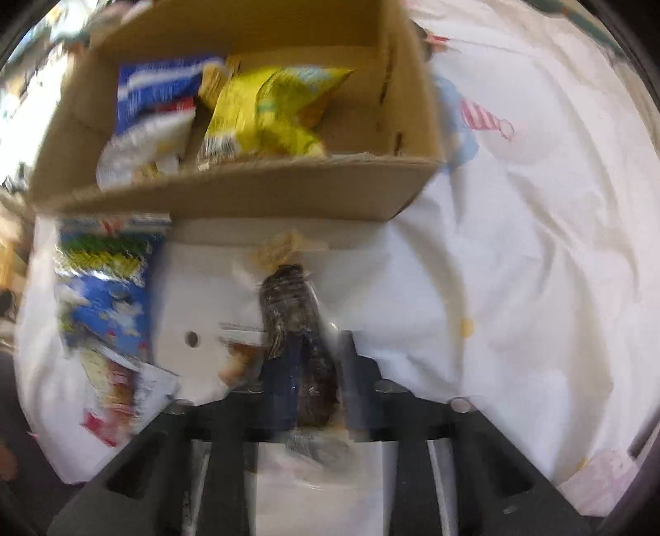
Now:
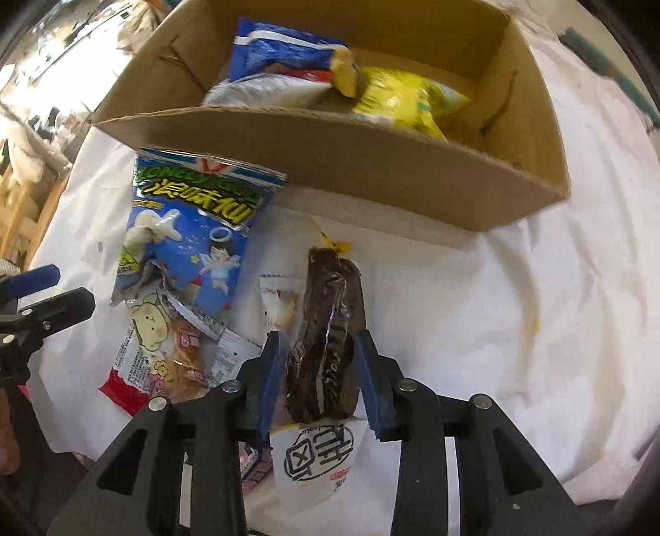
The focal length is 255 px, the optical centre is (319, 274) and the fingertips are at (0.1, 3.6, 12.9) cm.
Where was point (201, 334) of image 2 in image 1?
[128, 370]
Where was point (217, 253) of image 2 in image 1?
[120, 306]
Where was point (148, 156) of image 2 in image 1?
[64, 229]
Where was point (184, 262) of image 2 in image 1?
[96, 320]
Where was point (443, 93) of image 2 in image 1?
[302, 78]
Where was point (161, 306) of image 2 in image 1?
[99, 352]
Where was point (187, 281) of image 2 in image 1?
[105, 334]
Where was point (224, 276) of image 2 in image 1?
[130, 324]
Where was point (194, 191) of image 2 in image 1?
[92, 259]
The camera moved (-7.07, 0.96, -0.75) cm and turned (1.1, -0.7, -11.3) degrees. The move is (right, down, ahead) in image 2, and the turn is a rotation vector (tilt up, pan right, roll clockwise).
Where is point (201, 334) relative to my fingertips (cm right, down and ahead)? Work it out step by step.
In image 1: (128, 370)
Lens distortion: too large to triangulate
Depth by eye ~ 13.9 cm
Right of the camera ~ -7.1 cm
Down from the camera ~ 3.6 cm
Offset = (right, down, depth) - fingertips = (-7.1, 3.6, 13.9) - (0.1, 3.6, 12.9) = (-7.2, 0.0, 1.0) cm
Between the fingers? no
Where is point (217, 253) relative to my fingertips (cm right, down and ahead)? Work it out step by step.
In image 1: (120, 306)
Lens distortion: too large to triangulate
Depth by eye ~ 13.2 cm
Right of the camera ~ -5.6 cm
Down from the camera ~ -1.1 cm
Offset = (right, down, depth) - fingertips = (-5.6, -1.1, 13.2) - (0.1, 3.6, 12.9) = (-5.7, -4.7, 0.3) cm
Between the fingers? no
